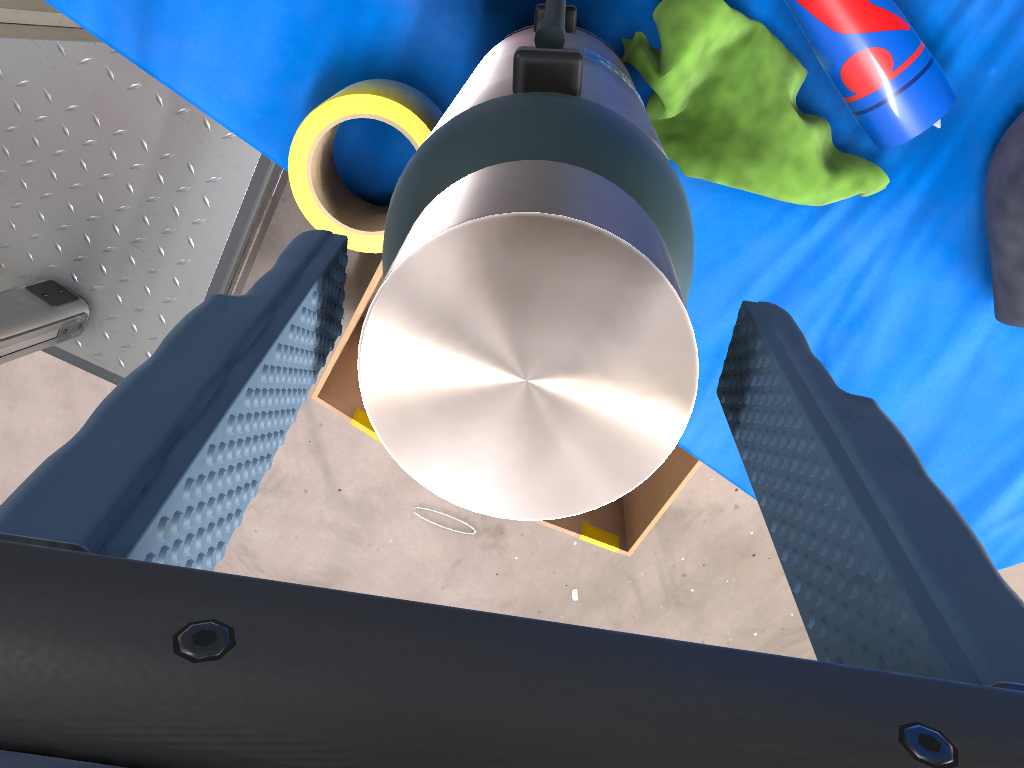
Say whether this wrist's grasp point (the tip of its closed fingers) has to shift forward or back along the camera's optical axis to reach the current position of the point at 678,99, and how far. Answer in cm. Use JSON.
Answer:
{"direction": "forward", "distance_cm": 21.5}

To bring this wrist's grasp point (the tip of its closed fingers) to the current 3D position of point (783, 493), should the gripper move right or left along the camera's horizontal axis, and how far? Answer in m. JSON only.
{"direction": "right", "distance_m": 0.042}

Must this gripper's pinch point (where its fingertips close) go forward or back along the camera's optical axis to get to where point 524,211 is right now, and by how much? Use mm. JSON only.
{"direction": "back", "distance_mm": 44}

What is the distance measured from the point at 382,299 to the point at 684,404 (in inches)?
2.44

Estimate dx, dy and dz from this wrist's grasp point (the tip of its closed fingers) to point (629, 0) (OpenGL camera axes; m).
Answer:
(0.049, 0.164, -0.216)

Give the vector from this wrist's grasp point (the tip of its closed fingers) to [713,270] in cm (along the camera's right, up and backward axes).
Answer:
(10.1, 4.4, -27.1)

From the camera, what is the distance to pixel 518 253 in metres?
0.166

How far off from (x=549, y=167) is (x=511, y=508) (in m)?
0.074

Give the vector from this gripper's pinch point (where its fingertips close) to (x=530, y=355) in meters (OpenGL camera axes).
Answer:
(-0.002, -0.010, 0.033)

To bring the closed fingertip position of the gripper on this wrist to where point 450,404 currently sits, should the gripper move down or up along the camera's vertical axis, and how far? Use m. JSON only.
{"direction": "down", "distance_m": 0.020}

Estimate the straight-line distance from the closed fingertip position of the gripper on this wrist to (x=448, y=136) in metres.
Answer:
0.052

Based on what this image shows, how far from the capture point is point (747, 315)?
19.8 centimetres

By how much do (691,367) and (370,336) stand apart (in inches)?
2.45

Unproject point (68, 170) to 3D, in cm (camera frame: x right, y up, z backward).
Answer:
(-50.9, 24.5, -103.8)

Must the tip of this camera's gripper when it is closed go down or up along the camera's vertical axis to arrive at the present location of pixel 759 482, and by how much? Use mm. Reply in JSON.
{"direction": "down", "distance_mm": 34}

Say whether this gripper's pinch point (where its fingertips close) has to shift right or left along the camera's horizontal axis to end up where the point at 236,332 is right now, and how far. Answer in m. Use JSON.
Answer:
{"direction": "left", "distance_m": 0.050}

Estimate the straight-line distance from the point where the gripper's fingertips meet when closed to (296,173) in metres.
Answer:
0.254

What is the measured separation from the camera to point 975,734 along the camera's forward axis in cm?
7.5

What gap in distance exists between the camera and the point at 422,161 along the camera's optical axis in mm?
224

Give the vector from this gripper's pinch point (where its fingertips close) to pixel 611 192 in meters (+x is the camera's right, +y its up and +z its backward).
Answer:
(0.015, 0.025, 0.014)
